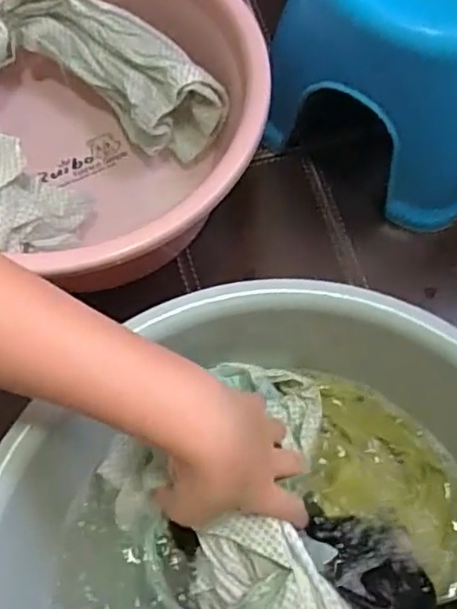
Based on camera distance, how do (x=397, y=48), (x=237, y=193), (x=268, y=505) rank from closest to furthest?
(x=268, y=505) < (x=397, y=48) < (x=237, y=193)

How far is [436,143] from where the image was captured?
55.0 centimetres

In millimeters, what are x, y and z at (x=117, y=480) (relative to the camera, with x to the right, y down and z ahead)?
(-81, 129, 462)

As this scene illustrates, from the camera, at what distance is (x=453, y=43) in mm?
474

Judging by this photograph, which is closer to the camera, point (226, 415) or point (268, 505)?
point (226, 415)

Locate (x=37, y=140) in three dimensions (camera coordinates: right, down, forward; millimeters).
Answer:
(-175, -150, 581)

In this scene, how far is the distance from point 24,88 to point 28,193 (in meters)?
0.14

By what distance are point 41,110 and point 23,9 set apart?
0.296 ft

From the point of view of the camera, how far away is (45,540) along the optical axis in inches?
17.51

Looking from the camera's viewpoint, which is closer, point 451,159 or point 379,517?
point 379,517

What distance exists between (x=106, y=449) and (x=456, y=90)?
39.9 centimetres

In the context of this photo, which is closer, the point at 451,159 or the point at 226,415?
the point at 226,415

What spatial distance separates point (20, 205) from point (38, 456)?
7.63 inches

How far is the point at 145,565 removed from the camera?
447 mm

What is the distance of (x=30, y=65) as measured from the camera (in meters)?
0.59

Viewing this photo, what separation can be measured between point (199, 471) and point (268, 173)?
0.40m

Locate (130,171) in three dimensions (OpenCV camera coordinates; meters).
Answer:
(-0.088, -0.121, 0.571)

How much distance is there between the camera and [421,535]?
0.46 m

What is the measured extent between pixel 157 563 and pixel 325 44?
16.54 inches

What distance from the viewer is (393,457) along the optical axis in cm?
47.2

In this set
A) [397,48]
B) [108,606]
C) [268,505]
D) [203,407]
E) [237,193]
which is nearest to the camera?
[203,407]

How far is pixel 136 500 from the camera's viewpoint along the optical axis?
18.14 inches

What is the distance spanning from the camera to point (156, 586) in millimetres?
442
